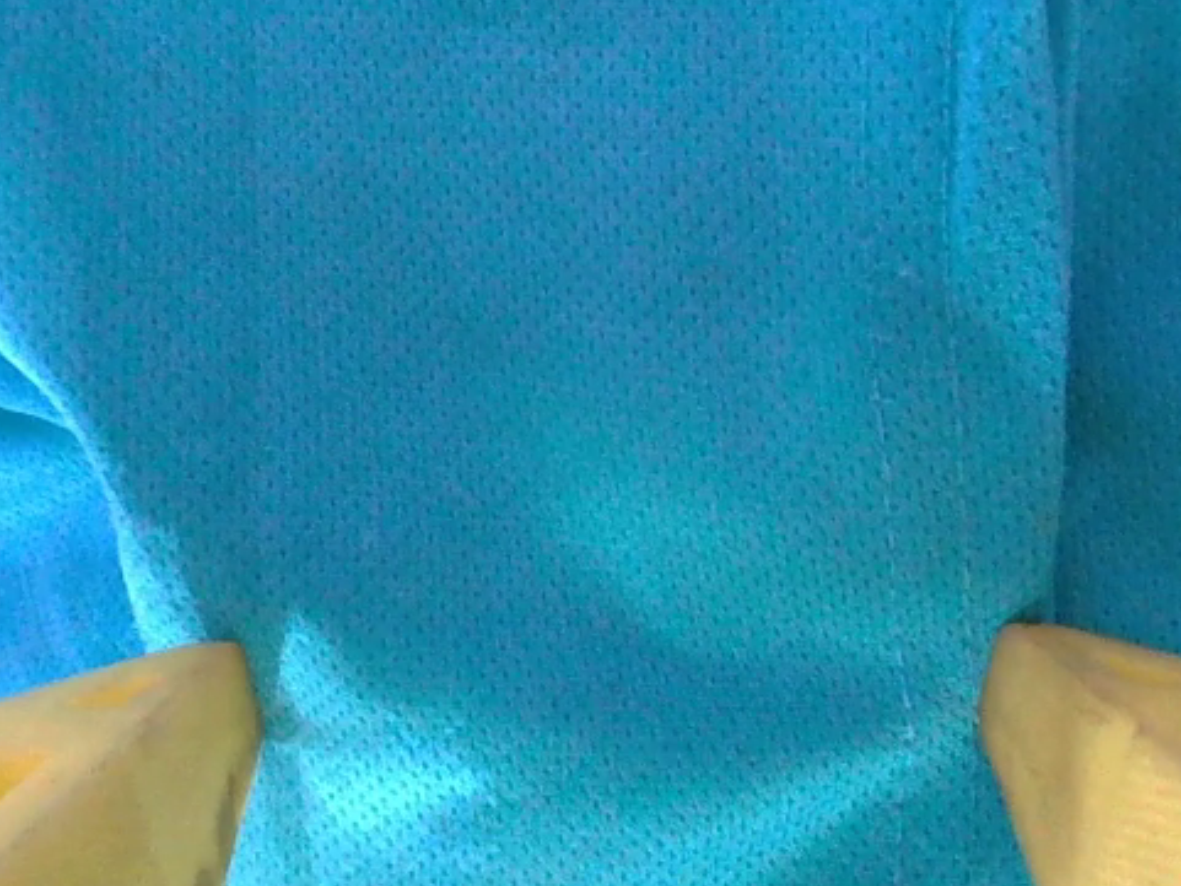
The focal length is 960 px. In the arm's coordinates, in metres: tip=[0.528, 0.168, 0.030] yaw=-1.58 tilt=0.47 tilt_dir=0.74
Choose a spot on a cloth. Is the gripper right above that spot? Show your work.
Cloth: at (585, 231)
Where the gripper would land: (624, 679)
Offset right in the picture ≈ -0.003 m
Offset up in the picture ≈ 0.043 m
Picture right, in the arm's axes = (cos(yaw), sin(yaw)) = (cos(-1.58), sin(-1.58)) = (-0.009, -1.000)
Picture up, in the arm's axes = (-sin(yaw), cos(yaw)) = (1.000, -0.009)
Move = offset right * picture right + offset up * picture up = -0.003 * (-0.009, -1.000) + 0.043 * (1.000, -0.009) = (0.043, 0.003) m
Goal = tip + move = (0.528, 0.168) + (0.043, 0.003) = (0.571, 0.171) m
Length of the move = sqrt(0.043^2 + 0.003^2) = 0.043 m
Lined up (within 0.02 m)? 0.043 >= 0.02, so no
